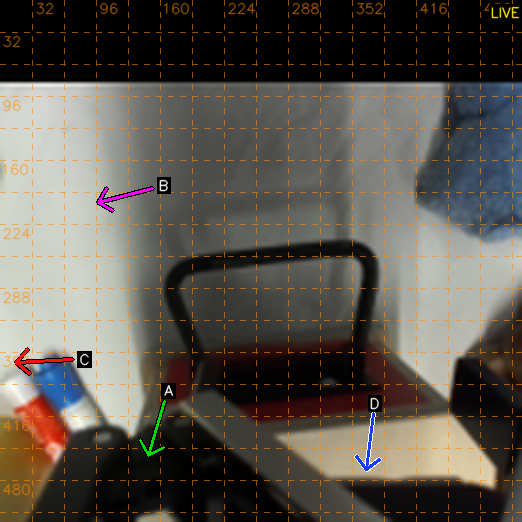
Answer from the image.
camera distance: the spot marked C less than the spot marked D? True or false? false
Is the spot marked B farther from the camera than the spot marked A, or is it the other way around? the spot marked B
